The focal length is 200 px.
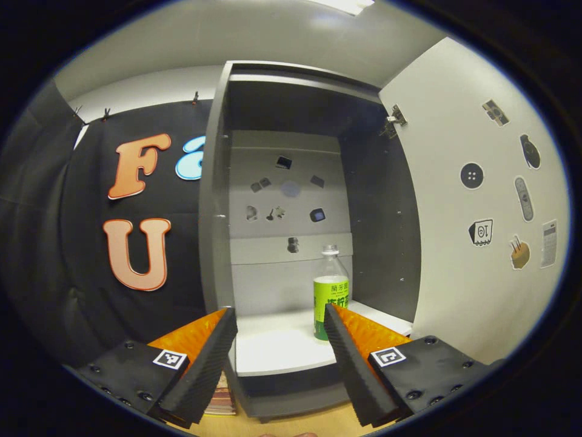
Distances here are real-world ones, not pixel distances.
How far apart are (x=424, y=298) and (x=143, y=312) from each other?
2.910ft

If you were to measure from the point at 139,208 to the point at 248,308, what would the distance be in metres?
0.560

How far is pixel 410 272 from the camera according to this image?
326 mm

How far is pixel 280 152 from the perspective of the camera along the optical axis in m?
0.559

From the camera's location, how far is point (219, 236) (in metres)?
0.262

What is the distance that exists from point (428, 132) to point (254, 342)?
1.812 feet

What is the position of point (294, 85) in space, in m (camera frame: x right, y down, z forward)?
(0.013, -0.317, 0.316)

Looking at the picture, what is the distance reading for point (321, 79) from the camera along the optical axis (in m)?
0.330

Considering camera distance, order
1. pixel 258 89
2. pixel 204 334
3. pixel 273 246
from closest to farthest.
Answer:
pixel 204 334 → pixel 258 89 → pixel 273 246

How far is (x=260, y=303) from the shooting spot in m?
0.481

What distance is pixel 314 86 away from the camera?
0.323m

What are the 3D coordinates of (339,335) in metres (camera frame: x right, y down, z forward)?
(0.032, 0.083, 0.098)

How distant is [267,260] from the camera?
0.496 m

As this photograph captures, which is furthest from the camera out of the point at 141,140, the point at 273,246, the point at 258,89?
the point at 141,140

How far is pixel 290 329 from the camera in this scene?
0.365 metres

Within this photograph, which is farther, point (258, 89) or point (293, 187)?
point (293, 187)

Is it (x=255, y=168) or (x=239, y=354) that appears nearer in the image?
(x=239, y=354)

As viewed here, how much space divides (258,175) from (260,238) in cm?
20.5

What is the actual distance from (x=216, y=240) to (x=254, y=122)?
1.432ft

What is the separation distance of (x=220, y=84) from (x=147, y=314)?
2.823 feet

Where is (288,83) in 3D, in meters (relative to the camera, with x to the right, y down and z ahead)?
(0.001, -0.318, 0.310)

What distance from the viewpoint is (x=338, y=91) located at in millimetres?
338

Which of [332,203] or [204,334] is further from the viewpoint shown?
[332,203]
